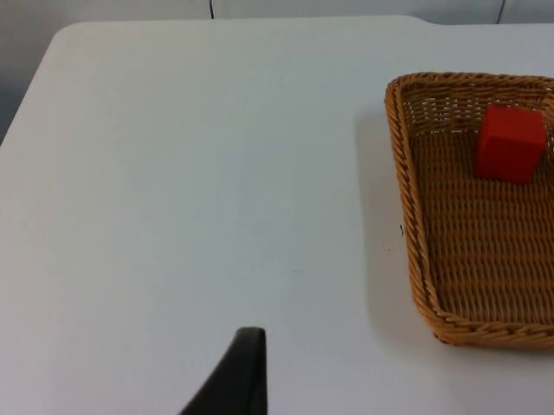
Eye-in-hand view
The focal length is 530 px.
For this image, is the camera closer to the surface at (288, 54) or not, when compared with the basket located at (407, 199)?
no
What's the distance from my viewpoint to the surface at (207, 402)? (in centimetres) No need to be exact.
11
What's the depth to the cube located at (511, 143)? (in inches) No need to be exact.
19
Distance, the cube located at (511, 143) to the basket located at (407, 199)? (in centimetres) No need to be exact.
12
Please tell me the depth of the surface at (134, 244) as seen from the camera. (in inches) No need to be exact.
19
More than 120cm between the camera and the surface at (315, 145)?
no
